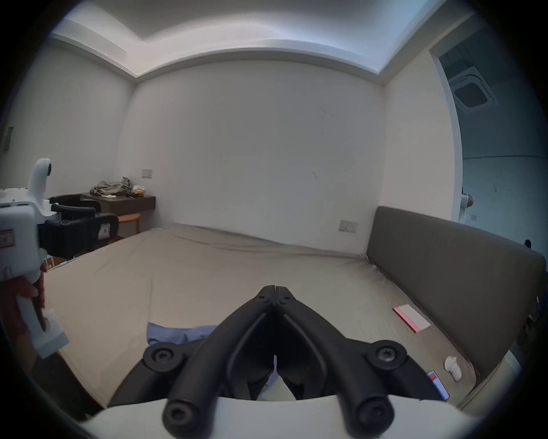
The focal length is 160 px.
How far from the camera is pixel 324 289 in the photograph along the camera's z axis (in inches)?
31.35

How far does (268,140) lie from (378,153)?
42.02 inches

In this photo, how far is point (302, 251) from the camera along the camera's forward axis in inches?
52.33

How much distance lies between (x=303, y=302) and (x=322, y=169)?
1.10 meters

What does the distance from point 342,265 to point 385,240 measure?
1.419 feet

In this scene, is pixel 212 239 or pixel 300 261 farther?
pixel 212 239

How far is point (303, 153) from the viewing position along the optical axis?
133.1 cm

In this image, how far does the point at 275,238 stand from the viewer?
1.47 metres

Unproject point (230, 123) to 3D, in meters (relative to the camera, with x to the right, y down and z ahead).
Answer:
(-0.400, -0.890, 1.306)

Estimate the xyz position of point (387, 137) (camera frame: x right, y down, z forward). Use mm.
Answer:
(1126, -819, 1219)

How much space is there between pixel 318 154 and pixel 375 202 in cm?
71.3

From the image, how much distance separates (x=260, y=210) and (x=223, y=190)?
1.254ft

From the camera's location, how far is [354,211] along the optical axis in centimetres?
139.1

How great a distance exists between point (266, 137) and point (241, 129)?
24.8cm

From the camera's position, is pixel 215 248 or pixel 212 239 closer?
pixel 215 248

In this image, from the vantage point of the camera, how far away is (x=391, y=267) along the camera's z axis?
0.96 metres

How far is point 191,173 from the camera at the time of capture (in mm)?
1409

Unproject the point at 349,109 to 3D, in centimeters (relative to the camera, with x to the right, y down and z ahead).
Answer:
(73.0, -106.5, 122.5)

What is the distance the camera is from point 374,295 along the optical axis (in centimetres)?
75.0

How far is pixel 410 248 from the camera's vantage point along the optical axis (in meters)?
0.80

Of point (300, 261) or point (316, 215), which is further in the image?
point (316, 215)
